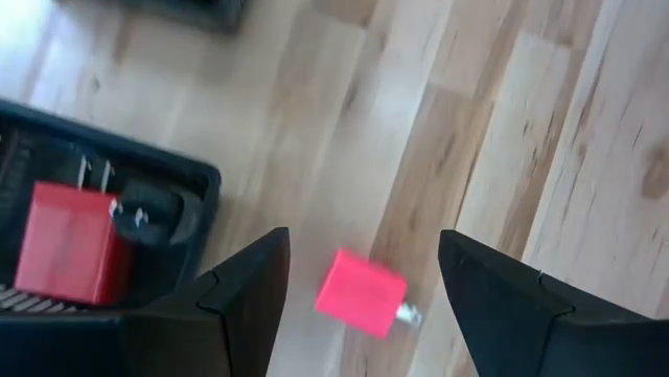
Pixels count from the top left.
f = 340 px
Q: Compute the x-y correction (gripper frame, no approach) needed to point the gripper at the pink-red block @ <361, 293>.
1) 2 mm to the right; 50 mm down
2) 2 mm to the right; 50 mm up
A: 1
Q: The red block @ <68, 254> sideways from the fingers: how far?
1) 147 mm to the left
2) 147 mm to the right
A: 1
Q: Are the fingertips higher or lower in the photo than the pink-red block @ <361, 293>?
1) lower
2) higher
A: 2
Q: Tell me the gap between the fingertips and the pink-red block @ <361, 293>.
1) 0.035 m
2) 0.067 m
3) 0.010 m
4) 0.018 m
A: 2
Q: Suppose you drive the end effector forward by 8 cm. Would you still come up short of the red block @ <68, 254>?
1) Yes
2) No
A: 2
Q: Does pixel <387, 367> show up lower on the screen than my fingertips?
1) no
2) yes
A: 2
